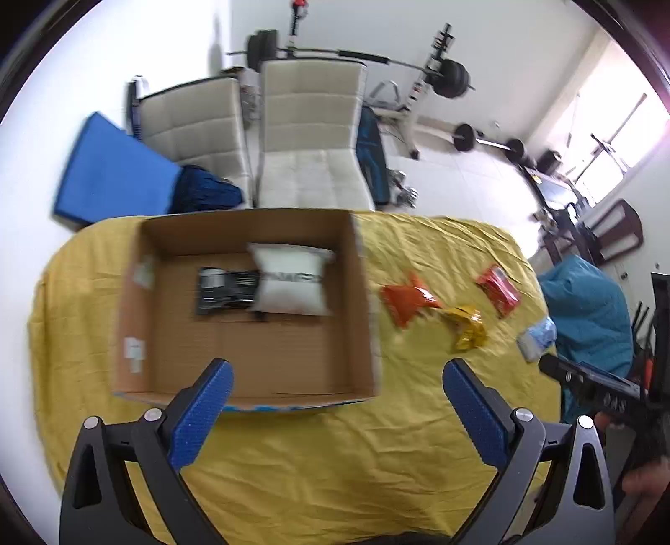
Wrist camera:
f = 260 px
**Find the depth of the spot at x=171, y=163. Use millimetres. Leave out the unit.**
652

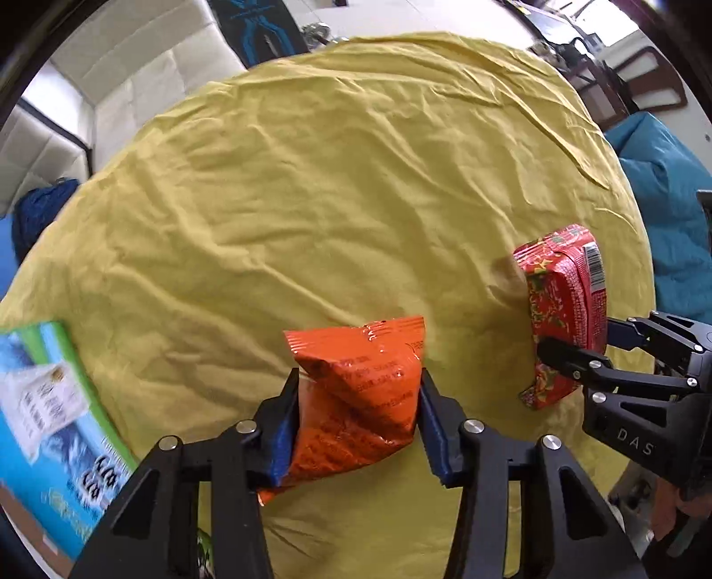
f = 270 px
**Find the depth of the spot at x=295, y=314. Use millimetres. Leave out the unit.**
121

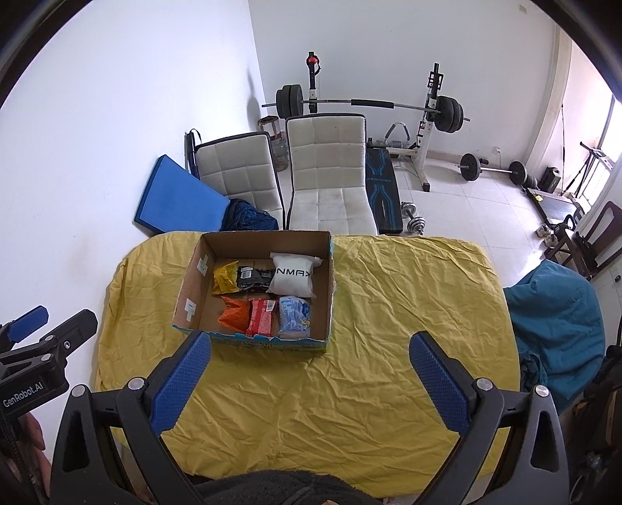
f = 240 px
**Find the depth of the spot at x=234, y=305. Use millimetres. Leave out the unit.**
497

